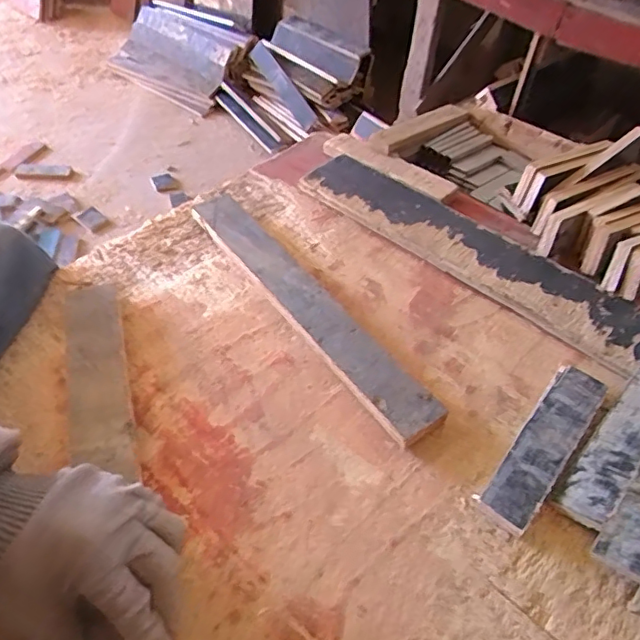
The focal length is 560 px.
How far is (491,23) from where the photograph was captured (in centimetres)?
152.7

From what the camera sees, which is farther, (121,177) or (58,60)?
(58,60)

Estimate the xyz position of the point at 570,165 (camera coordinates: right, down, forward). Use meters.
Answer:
(0.298, -0.184, 0.666)

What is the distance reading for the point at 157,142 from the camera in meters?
1.83

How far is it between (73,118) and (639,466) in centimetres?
200.0

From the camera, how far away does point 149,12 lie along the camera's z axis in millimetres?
2059

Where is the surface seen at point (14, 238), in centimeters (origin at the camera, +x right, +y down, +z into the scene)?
(-30.4, -8.1, 55.7)

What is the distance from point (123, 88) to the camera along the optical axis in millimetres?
2019

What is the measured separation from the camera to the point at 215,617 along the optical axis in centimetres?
37.5

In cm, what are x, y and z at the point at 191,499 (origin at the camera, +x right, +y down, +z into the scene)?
(-9.8, 13.8, 42.9)

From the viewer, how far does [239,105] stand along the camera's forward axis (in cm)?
185.5

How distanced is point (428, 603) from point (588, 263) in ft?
1.25

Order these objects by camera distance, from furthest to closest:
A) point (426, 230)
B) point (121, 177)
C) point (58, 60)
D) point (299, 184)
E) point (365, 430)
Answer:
1. point (58, 60)
2. point (121, 177)
3. point (299, 184)
4. point (426, 230)
5. point (365, 430)

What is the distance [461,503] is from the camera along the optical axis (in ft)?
1.40

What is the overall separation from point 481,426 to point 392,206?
0.29 m

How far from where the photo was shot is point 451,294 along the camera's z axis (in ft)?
1.88

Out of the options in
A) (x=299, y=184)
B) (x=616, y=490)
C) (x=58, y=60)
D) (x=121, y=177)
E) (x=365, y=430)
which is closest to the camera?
(x=616, y=490)

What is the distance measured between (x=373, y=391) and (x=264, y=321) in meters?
0.14

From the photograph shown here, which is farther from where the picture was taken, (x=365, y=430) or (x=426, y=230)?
(x=426, y=230)

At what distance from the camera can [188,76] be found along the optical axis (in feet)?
6.42

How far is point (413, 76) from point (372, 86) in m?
0.21

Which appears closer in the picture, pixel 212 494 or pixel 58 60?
pixel 212 494

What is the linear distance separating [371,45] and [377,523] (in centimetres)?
157.5
